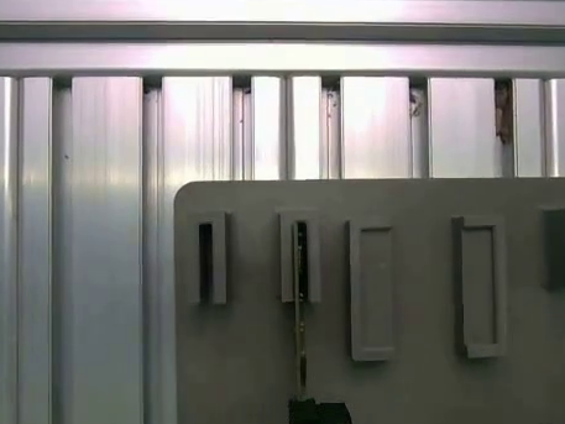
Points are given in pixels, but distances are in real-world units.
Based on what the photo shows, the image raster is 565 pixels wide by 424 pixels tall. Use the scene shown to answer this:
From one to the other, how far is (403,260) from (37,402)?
0.17m

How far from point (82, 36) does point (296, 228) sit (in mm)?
134

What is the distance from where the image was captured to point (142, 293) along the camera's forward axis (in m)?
0.21

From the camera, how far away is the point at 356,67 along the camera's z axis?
22.3 cm

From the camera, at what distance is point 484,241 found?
0.665 ft

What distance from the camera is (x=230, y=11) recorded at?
0.725 ft

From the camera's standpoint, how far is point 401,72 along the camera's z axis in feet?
0.73

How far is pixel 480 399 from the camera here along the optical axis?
206 millimetres

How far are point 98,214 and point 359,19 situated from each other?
0.476ft

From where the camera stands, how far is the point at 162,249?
0.708ft

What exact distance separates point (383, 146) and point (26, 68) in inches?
6.37

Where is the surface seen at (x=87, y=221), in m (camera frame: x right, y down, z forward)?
(-0.086, 0.004, 0.215)

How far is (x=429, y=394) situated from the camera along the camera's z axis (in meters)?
0.21

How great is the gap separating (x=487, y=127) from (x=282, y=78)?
9.6 cm

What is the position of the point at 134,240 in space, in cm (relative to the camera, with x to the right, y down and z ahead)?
(-6.5, 1.3, 21.5)

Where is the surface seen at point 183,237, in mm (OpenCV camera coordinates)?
(-42, 11, 206)

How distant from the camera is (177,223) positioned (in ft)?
0.68

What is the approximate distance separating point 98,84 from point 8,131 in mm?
45
